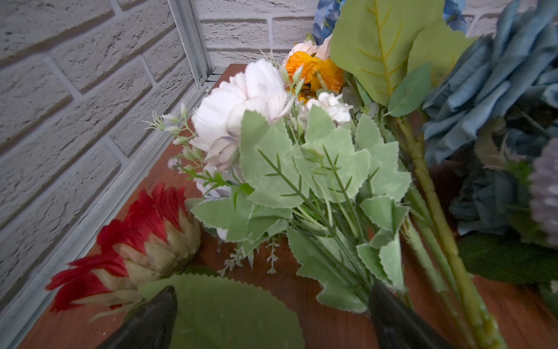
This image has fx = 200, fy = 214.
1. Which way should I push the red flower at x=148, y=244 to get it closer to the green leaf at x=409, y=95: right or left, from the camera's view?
Right.
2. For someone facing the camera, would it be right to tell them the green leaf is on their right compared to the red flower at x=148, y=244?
No.
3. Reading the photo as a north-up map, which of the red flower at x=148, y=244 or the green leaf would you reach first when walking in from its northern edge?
The green leaf.
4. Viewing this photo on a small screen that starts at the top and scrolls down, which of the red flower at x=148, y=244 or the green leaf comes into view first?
The green leaf.
